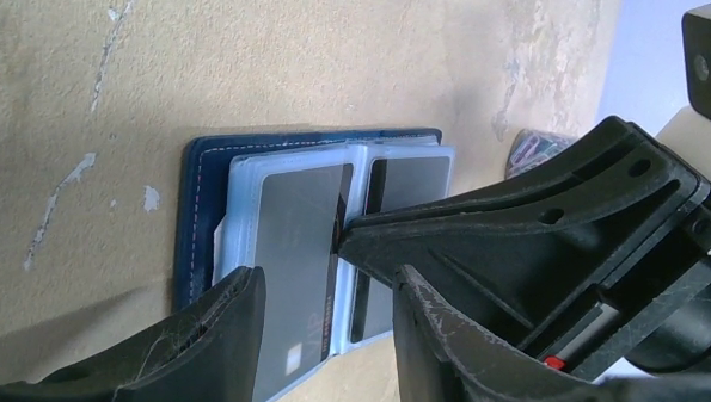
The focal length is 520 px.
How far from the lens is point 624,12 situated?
62.3cm

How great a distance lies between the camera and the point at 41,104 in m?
0.110

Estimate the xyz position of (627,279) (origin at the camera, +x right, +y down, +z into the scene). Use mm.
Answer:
(98, 28, 184)

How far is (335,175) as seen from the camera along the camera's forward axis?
193 mm

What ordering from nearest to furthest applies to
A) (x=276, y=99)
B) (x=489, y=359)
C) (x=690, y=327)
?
1. (x=489, y=359)
2. (x=276, y=99)
3. (x=690, y=327)

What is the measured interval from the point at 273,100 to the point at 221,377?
0.318 feet

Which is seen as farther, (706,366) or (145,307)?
(706,366)

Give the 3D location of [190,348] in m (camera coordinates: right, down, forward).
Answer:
(-0.027, 0.024, 0.084)

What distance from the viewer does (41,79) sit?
0.109 metres

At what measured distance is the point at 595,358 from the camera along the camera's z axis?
0.181 m

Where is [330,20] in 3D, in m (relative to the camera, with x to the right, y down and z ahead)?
(-0.009, -0.065, 0.182)

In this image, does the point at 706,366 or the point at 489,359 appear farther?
the point at 706,366

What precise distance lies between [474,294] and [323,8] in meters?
0.119

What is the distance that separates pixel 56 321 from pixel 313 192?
0.294ft

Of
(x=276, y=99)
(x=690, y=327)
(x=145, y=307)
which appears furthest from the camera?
(x=690, y=327)

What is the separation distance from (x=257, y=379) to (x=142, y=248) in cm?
7.0

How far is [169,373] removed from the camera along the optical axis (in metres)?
0.072

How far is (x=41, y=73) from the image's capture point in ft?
0.357

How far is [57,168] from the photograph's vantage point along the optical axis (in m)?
0.117

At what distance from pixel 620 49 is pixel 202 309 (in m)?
0.674

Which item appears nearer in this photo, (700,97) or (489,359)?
(489,359)

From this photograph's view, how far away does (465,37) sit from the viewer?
0.906 feet
